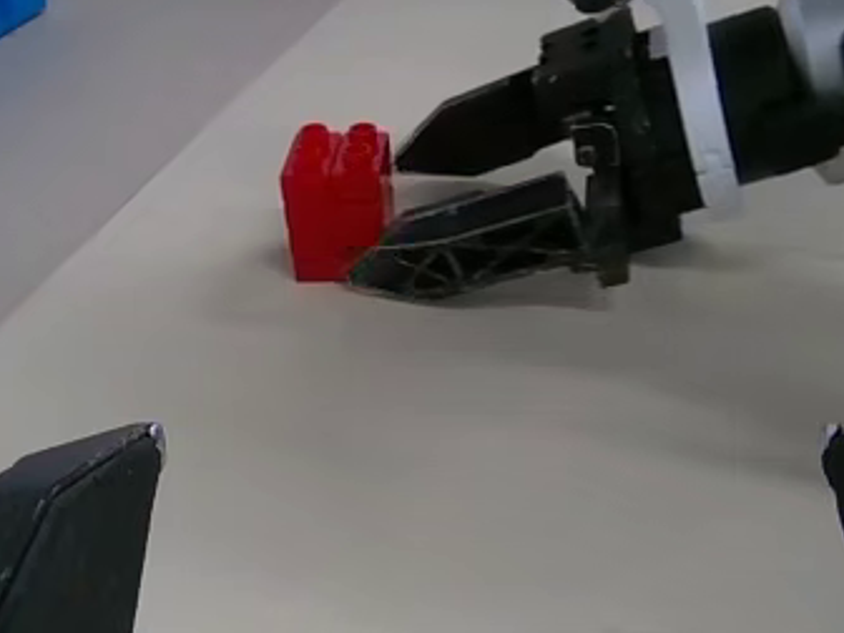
* **the red cube at 332,194 end-to-end length (centimeters):** 5.0
* **the red cube at 332,194 width estimate (centimeters):** 3.4
* **the red cube at 332,194 depth from viewpoint (centimeters):** 30.2
